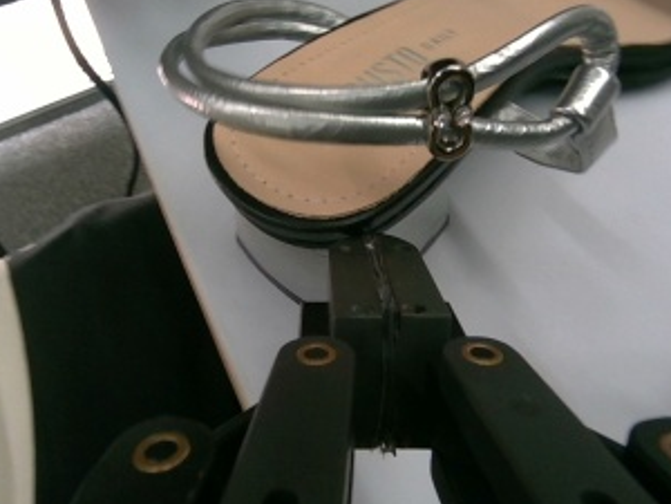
How much is the distance from the pale heel block at (287, 265) to the point at (12, 417)?
0.159 metres
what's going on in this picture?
a black robot gripper with its jaws closed is right by the heel end of a sandal with silver straps on a pale table.
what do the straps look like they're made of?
shiny metallic leather or faux leather
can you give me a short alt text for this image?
a closed black gripper at the back of a silver-strapped sandal on a light tabletop.
